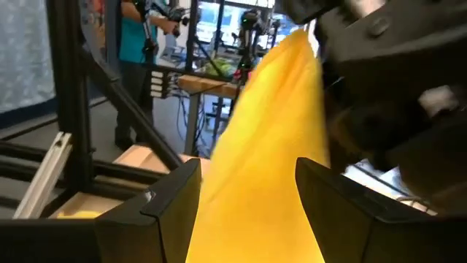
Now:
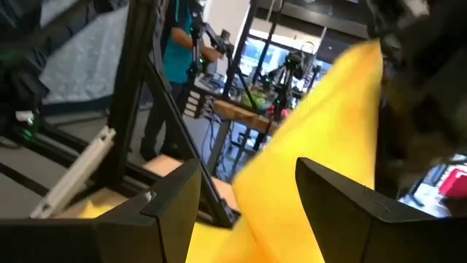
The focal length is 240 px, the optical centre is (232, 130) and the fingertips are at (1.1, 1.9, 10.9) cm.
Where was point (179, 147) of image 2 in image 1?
[141, 136]
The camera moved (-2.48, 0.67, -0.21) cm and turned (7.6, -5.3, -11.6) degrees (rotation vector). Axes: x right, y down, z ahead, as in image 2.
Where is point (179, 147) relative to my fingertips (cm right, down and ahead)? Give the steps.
Match in image 1: (141, 136)
Lens distortion: small
Corrected for the turn = (141, 136) rotated by (-7.6, 5.3, 11.6) degrees = (162, 151)
Disparity in x = 162 − 179 = -17 px
Pixels from centre = 162 − 232 = -70 px
Depth = (focal length × move right − pixels from centre × move ahead) ÷ disparity = (240 × (-2.48) − (-70) × (-0.21)) ÷ (-17) = (-595.2 − 14.7) ÷ (-17) = -609.9 ÷ (-17) = 35.9 cm
Right of the camera ≈ -8.1 cm
Down from the camera ≈ 2.5 cm
Offset = (right, down, depth) − fingertips = (-8.1, 2.5, 35.9) − (1.1, 1.9, 10.9) = (-9.2, 0.6, 25.0) cm
Would closing now pinch that exact spot? no
